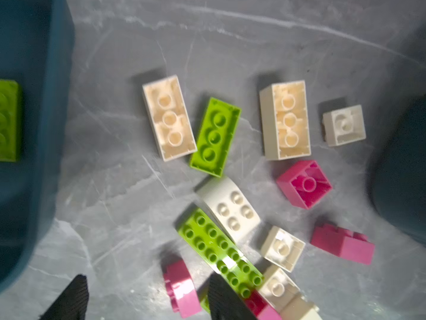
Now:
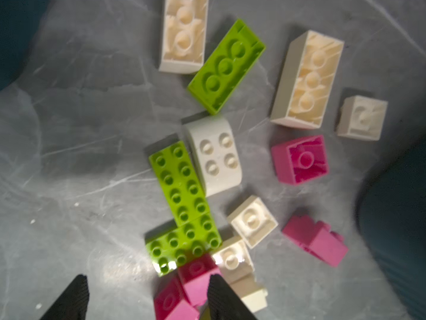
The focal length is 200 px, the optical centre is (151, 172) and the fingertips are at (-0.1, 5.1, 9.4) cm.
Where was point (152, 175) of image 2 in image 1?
[184, 243]
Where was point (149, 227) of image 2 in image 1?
[197, 285]
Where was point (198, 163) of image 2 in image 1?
[219, 222]
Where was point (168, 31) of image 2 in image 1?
[161, 135]
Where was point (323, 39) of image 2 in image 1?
[285, 85]
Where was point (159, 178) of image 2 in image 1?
[192, 246]
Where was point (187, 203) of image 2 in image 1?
[222, 257]
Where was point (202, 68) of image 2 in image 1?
[197, 147]
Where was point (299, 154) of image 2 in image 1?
[301, 181]
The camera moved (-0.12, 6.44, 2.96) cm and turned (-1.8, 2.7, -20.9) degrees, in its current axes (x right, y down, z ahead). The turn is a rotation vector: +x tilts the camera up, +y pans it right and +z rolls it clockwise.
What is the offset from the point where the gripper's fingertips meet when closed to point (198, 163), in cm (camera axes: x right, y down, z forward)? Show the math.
Match in image 1: (219, 222)
Lens distortion: small
Corrected for the turn = (219, 222) rotated by (1.8, -2.7, 20.9) degrees = (188, 234)
Disparity in y = 234 − 163 = 71 px
Pixels from centre = 234 − 172 = 62 px
Depth = (focal length × move down − pixels from centre × move ahead) ÷ disparity = (200 × 6.44 − 62 × 2.96) ÷ 71 = (1288 − 183.52) ÷ 71 = 1104.48 ÷ 71 = 15.6 cm
Right of the camera = (x − centre x) × depth ÷ focal length = (198 − 151) × 15.6 ÷ 200 = 3.7 cm
Down from the camera = (y − centre y) × depth ÷ focal length = (163 − 172) × 15.6 ÷ 200 = -0.7 cm
From the fingertips = (right, down, depth) − fingertips = (3.7, -0.7, 15.6) − (-0.1, 5.1, 9.4) = (3.8, -5.8, 6.2) cm
Between the fingers? no
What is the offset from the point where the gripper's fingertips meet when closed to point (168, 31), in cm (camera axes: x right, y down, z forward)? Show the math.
Match in image 1: (161, 135)
Lens distortion: small
Corrected for the turn = (161, 135) rotated by (1.8, -2.7, 20.9) degrees = (166, 133)
Disparity in y = 133 − 31 = 102 px
Pixels from centre = 133 − 172 = -39 px
Depth = (focal length × move down − pixels from centre × move ahead) ÷ disparity = (200 × 6.44 − (-39) × 2.96) ÷ 102 = (1288 − (-115.44)) ÷ 102 = 1403.44 ÷ 102 = 13.8 cm
Right of the camera ≈ 1.2 cm
Down from the camera ≈ -9.1 cm
From the fingertips = (right, down, depth) − fingertips = (1.2, -9.1, 13.8) − (-0.1, 5.1, 9.4) = (1.3, -14.2, 4.4) cm
Between the fingers? no
